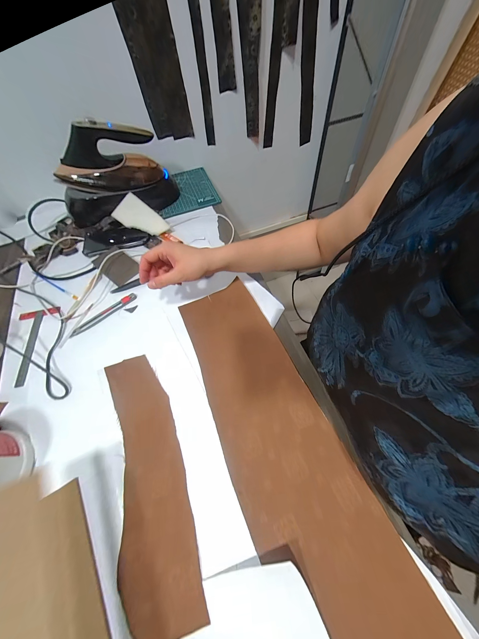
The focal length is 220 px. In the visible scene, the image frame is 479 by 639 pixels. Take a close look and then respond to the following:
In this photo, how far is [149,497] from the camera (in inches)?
12.24

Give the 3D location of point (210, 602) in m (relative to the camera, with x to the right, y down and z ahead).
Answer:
(-0.035, 0.336, 0.259)

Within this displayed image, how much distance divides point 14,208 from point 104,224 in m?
0.362

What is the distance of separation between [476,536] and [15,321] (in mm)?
757

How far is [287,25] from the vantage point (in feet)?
1.815

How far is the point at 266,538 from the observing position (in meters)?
0.281

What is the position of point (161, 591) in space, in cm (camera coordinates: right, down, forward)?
(-9.4, 33.1, 26.4)

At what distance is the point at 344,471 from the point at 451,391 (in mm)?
237

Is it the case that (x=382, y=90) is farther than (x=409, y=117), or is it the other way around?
(x=409, y=117)

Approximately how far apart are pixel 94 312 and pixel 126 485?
0.345 metres

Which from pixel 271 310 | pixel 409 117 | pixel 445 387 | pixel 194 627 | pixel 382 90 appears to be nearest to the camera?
pixel 445 387

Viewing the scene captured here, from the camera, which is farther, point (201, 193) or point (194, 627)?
point (201, 193)

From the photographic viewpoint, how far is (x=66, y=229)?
2.085 feet

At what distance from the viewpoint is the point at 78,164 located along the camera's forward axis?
543 mm

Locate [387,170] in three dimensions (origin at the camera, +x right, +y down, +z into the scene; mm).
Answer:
(152, -153, 224)

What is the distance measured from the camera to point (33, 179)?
2.218 feet

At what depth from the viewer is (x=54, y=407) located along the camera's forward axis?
1.243 ft

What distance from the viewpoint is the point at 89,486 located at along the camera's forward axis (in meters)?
0.322

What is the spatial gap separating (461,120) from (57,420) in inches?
23.63

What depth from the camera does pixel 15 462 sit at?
31.7 centimetres

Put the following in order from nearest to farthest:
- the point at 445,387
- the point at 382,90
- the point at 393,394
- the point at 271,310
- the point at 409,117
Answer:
the point at 445,387 < the point at 393,394 < the point at 271,310 < the point at 382,90 < the point at 409,117

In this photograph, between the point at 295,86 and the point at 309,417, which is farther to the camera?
the point at 295,86

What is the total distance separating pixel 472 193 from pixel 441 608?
42.1 centimetres
